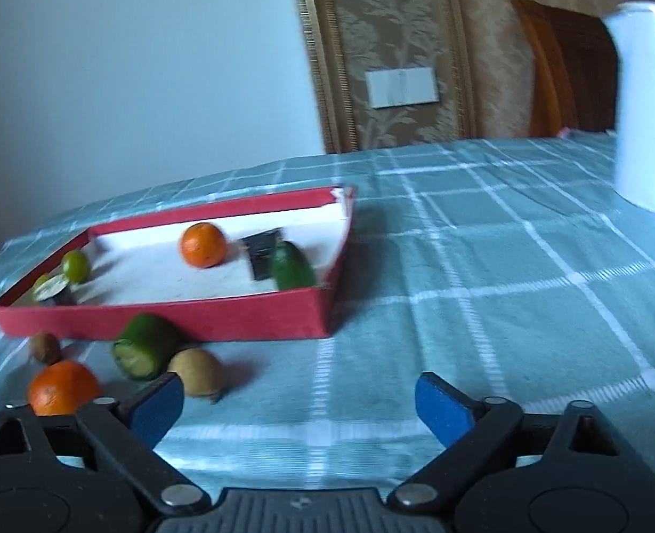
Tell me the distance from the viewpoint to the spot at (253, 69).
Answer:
Looking through the camera, the spot at (253, 69) is about 84.9 centimetres away.
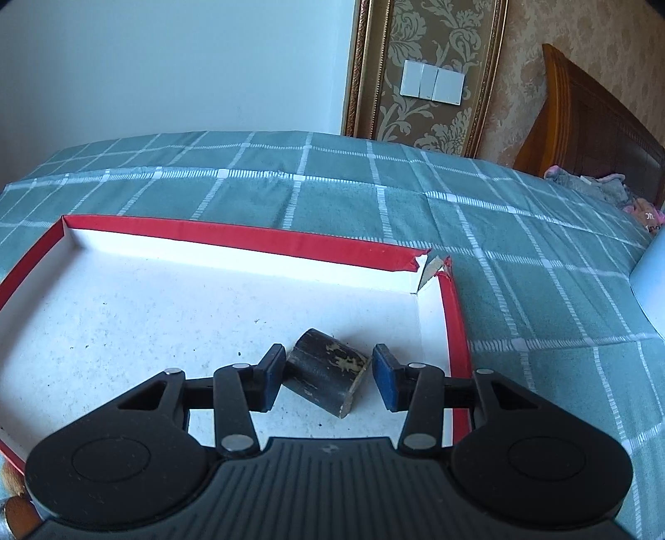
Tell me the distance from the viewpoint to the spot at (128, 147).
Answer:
Looking through the camera, the spot at (128, 147) is about 40.4 centimetres away.
